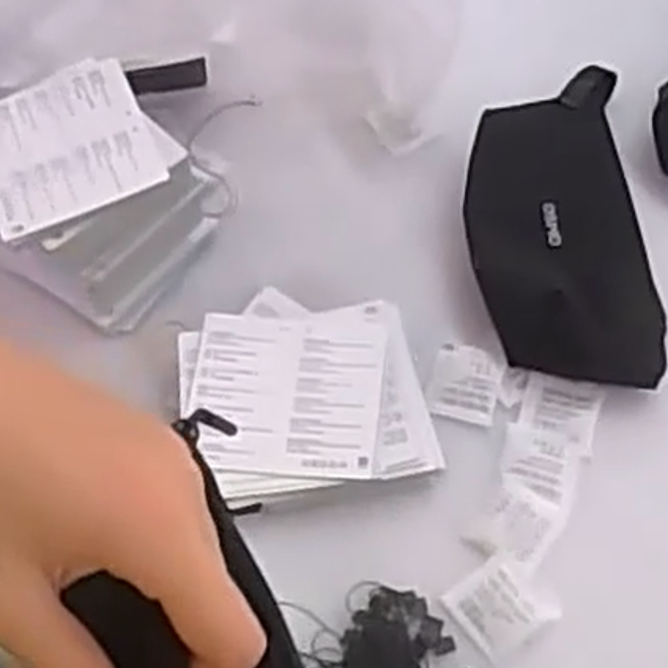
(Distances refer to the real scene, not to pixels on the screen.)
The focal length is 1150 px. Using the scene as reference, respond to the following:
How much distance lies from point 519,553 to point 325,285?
0.624ft

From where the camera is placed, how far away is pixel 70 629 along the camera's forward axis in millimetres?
311

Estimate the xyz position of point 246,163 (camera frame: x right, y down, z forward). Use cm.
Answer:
(-5.5, -10.8, 72.2)

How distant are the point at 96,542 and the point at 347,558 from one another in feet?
0.967

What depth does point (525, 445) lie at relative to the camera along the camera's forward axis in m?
0.601

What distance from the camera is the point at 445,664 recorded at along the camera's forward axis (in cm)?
55.0

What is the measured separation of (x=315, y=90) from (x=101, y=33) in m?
0.146

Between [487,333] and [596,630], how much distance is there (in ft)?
0.556

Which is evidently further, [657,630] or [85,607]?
[657,630]

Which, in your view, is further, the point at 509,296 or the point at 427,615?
the point at 509,296

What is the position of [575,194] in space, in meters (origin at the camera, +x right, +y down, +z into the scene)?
(0.138, -0.079, 0.650)

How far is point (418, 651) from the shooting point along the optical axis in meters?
0.552

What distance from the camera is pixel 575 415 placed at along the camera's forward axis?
1.986 feet

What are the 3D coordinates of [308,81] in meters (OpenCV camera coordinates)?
(-0.017, -0.165, 0.742)

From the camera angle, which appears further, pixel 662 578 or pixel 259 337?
pixel 259 337

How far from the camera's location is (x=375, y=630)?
55.9 centimetres

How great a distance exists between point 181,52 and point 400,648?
35.6cm

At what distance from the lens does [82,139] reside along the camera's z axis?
2.000 ft

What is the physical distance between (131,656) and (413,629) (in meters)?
0.265

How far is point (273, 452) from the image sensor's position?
593 millimetres

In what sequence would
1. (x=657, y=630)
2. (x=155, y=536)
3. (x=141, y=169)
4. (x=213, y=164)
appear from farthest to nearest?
(x=213, y=164) > (x=141, y=169) > (x=657, y=630) > (x=155, y=536)

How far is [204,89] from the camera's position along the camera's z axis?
0.753m

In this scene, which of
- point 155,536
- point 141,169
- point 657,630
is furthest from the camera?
point 141,169
